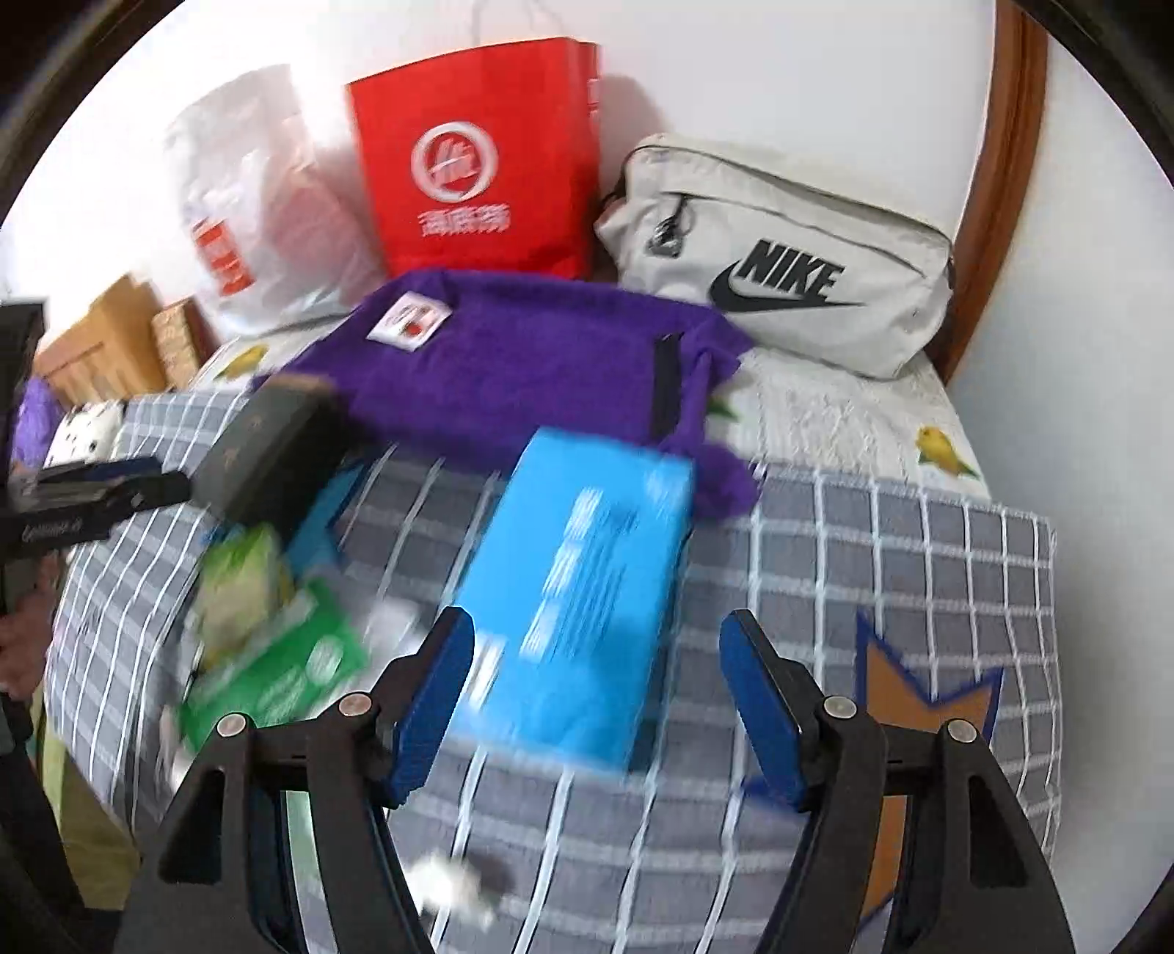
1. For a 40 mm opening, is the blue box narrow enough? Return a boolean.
false
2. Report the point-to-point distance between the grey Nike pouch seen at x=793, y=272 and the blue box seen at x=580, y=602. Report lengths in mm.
331 mm
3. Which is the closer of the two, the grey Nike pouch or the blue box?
the blue box
